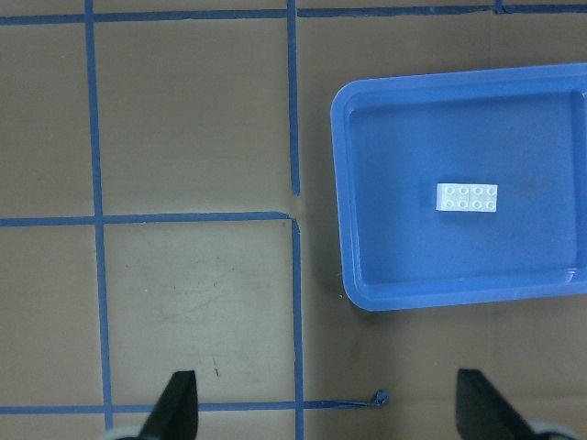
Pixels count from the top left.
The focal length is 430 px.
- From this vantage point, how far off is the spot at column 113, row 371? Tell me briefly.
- Roughly 532 mm.
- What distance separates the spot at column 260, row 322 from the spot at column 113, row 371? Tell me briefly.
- Estimated: 195 mm.
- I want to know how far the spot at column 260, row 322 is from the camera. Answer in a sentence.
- The depth is 528 mm.
